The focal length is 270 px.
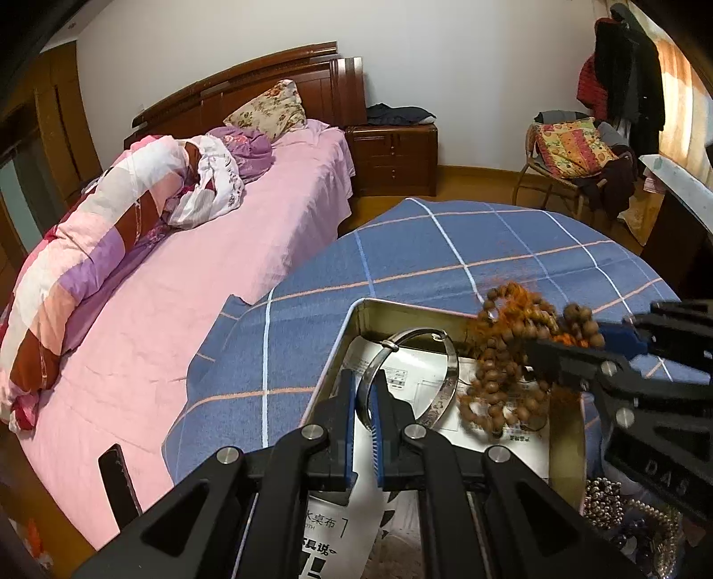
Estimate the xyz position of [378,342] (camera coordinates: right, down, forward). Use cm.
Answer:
(1.4, 2.5, 20.1)

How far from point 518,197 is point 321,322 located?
6.066 ft

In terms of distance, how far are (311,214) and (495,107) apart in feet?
5.589

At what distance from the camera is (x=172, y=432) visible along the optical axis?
0.197m

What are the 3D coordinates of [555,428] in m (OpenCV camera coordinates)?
(0.122, 0.075, 0.127)

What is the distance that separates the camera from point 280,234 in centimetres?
61.4

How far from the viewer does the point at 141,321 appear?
17.51 inches

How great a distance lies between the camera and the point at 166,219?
2.207 feet

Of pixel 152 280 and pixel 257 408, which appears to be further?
pixel 152 280

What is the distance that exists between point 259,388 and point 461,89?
206.1 cm

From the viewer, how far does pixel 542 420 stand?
137 millimetres

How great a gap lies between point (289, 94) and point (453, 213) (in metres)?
1.511

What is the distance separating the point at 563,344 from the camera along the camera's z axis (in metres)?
0.095

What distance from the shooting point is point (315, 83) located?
1.201 meters

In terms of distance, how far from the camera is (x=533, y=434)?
137mm

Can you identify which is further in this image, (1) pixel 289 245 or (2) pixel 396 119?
(2) pixel 396 119

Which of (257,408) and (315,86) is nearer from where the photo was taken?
(257,408)
